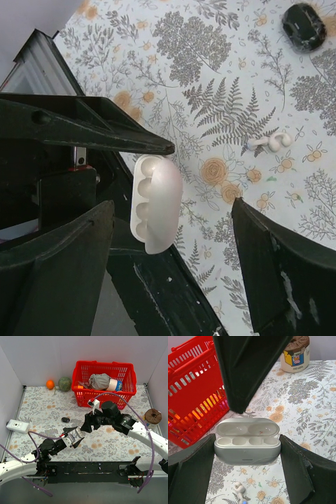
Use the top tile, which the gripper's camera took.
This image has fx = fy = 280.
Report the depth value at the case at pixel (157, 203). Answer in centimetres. 17.4 centimetres
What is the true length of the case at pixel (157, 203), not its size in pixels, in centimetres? 6.8 centimetres
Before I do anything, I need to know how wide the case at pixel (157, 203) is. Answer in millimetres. 32 millimetres
